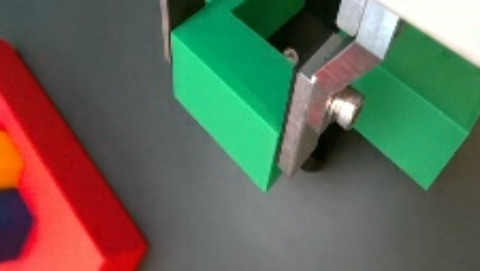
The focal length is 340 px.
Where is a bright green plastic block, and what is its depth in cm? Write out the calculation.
Position in the image: (235, 84)
Edges: (172, 39), (282, 56)
Apparent size = √((282 − 172)² + (56 − 39)²) = 111 px
Actual size ≈ 5.1 cm
Distance from the camera = focal length × actual size ÷ apparent size = 340 × 5.1 ÷ 111 = 15.6 cm
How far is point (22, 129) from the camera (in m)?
0.263
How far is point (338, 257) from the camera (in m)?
0.214
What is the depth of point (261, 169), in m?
0.149
